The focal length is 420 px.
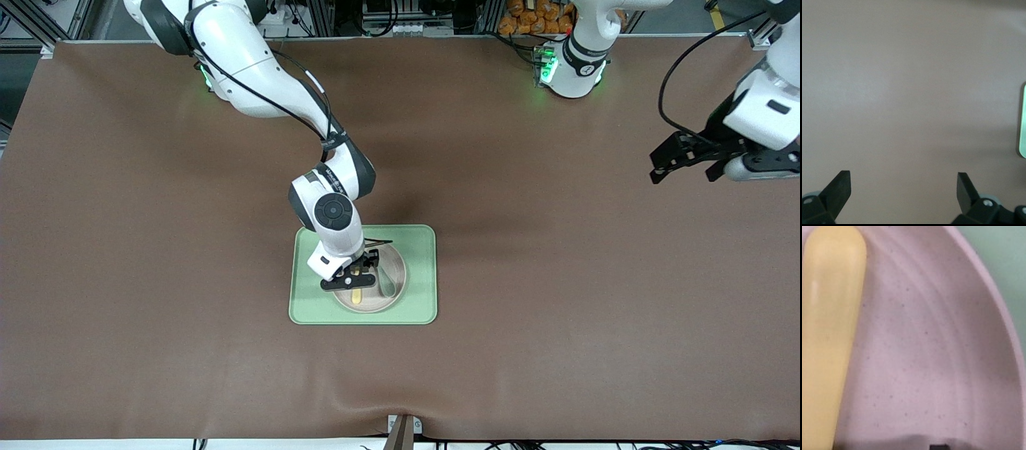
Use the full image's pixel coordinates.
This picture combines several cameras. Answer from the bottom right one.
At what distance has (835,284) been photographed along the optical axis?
13.9cm

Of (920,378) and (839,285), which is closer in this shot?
(839,285)

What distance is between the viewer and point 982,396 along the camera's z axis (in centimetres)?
15.9

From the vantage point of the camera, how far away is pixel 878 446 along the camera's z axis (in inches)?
6.40

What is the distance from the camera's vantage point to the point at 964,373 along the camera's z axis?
162mm

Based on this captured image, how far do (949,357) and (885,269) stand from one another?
4.1 cm

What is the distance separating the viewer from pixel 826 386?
14.4 centimetres

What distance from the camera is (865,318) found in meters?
0.156

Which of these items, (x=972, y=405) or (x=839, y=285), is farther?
(x=972, y=405)

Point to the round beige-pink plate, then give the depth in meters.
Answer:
(932,307), 0.158 meters

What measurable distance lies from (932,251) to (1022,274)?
0.128ft

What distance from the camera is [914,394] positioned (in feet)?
0.533

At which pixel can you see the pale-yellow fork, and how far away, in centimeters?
[823,371], 14.3 centimeters

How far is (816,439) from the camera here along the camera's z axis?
0.146 meters

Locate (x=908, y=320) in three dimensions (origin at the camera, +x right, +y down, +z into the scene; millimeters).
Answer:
(-2, -7, 158)

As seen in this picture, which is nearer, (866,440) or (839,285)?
(839,285)

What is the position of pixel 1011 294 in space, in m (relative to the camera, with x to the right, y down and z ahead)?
(0.037, -0.017, 0.165)

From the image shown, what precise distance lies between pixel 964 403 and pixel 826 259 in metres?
0.074

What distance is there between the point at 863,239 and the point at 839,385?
2.01 inches
